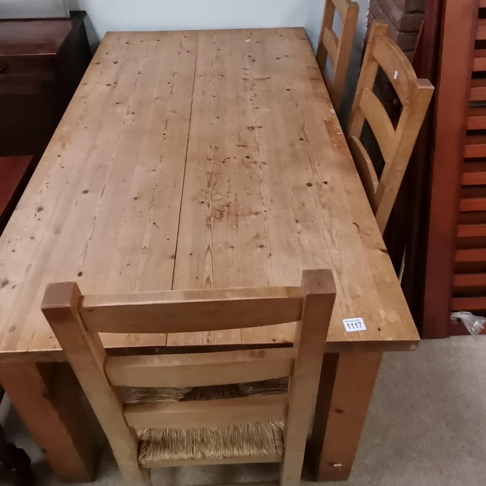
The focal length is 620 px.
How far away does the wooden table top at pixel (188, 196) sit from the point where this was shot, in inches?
It's about 59.5 inches away.
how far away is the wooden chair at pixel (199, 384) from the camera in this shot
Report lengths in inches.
The camera is 44.5 inches from the wooden chair at pixel (199, 384).
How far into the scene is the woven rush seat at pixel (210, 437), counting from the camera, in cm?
138.3 centimetres from the camera.
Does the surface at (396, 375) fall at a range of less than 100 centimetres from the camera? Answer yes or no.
No.
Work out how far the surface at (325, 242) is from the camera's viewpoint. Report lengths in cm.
Estimated at 136.5 centimetres.
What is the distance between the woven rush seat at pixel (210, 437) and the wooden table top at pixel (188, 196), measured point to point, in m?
I'd say 0.564 metres.
